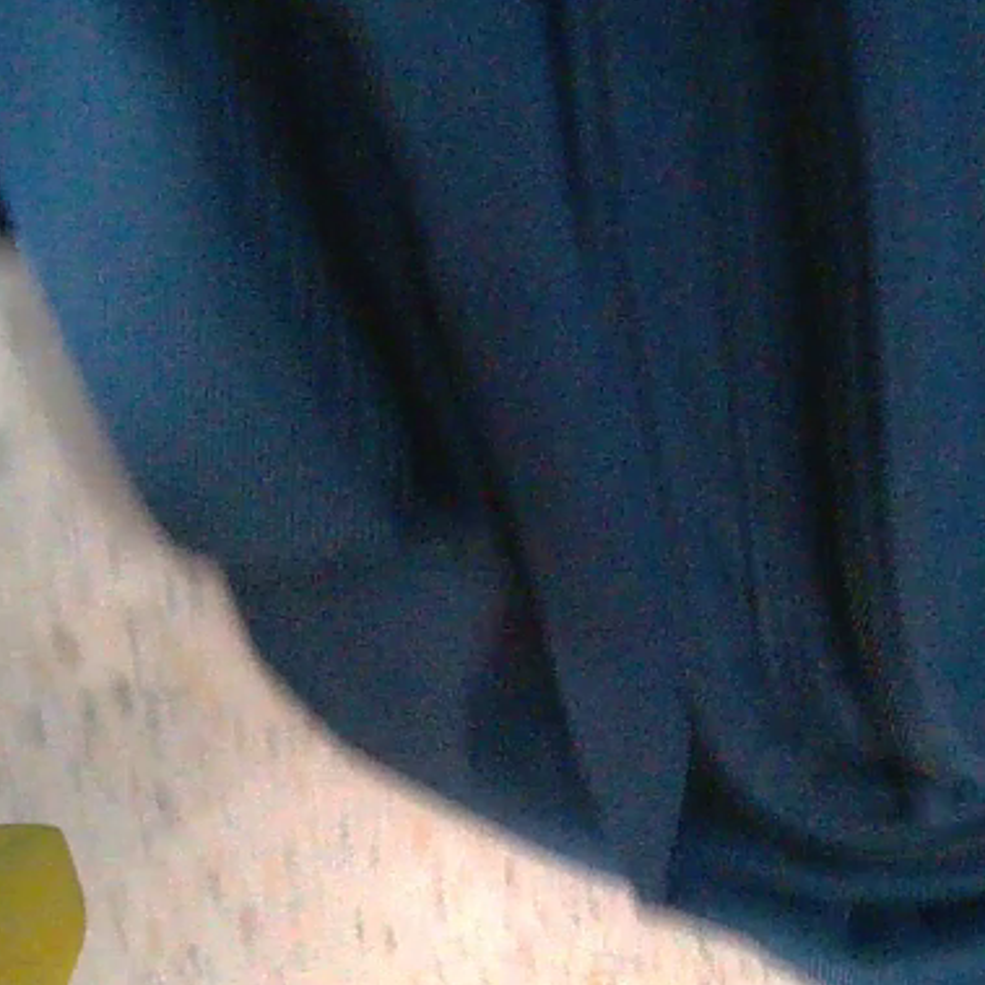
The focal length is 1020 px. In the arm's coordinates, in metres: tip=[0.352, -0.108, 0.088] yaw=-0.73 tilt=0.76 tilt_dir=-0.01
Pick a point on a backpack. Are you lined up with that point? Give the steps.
Backpack: at (773, 357)
Spot straight below the gripper: (294, 734)
Gap right in the image ≈ 0.050 m
Gap up in the image ≈ 0.055 m
Image right, in the arm's axes = (cos(yaw), sin(yaw)) = (cos(-0.73), sin(-0.73)) = (0.745, -0.667)
Image up, in the arm's axes = (-sin(yaw), cos(yaw)) = (0.667, 0.745)
Move = gap right · image right + gap up · image up = 0.050 · (0.745, -0.667) + 0.055 · (0.667, 0.745) = (0.074, 0.008) m
New position = tip + move = (0.352, -0.108) + (0.074, 0.008) = (0.426, -0.100) m
Distance to move = √(0.074² + 0.008²) = 0.074 m
Lined up (within 0.02 m)? 0.074 ≥ 0.02, so no
